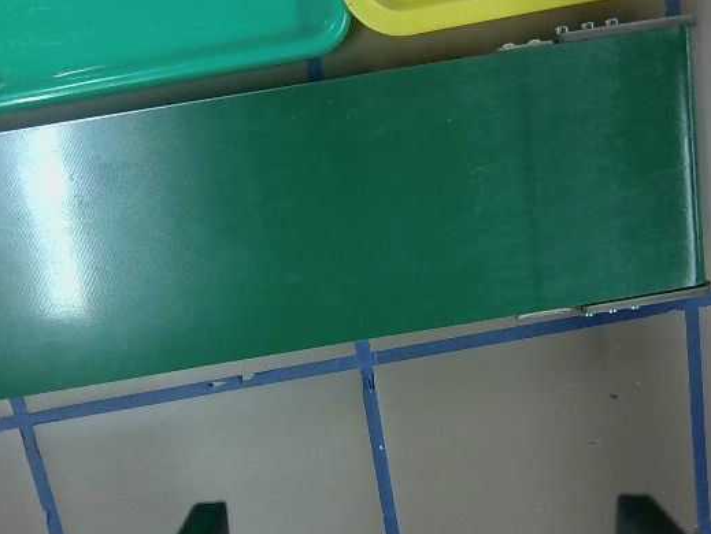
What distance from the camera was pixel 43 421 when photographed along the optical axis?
0.450 metres

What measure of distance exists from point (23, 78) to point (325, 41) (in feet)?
0.631

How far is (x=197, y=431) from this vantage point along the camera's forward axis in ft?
1.487

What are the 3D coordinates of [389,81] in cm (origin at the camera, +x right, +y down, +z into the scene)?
(1.9, -10.1, 35.0)

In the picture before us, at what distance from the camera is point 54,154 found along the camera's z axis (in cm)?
35.5

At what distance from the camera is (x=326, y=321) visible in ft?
1.216

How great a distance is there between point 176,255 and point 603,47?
26.4 centimetres

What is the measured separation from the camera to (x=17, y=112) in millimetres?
412

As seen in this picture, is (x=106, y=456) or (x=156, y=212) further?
(x=106, y=456)

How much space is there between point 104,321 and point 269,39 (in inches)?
7.77

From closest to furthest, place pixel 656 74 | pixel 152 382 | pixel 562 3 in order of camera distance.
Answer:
pixel 656 74 → pixel 562 3 → pixel 152 382

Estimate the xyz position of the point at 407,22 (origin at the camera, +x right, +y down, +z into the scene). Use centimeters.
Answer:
(3.1, -14.5, 38.1)

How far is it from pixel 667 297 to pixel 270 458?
287mm

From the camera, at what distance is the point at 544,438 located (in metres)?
0.460

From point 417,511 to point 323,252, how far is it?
225 mm

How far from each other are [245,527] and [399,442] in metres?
0.131

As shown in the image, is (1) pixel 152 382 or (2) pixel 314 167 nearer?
(2) pixel 314 167

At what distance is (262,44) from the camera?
1.295 ft

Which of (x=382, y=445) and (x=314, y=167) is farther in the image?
(x=382, y=445)

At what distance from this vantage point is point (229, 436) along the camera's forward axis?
17.88 inches

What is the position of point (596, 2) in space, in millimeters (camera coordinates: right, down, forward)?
(154, -170, 408)

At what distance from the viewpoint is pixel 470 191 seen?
36.1 centimetres

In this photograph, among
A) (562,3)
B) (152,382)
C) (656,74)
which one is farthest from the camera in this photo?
(152,382)
